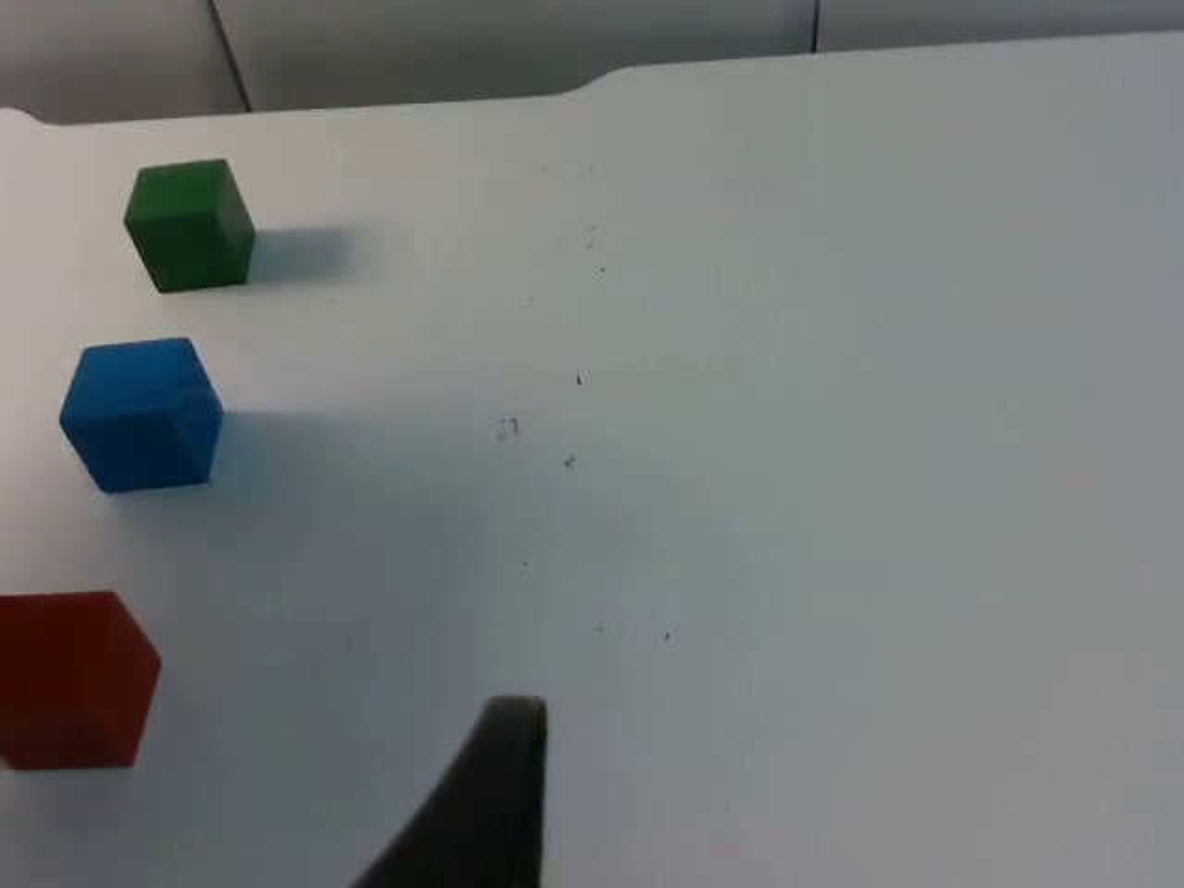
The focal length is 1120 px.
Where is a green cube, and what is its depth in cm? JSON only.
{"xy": [187, 221], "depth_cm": 60.6}
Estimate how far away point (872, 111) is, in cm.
69.7
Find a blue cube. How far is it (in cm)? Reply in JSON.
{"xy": [141, 411], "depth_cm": 50.3}
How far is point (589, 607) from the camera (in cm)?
47.4
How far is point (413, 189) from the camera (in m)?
0.686
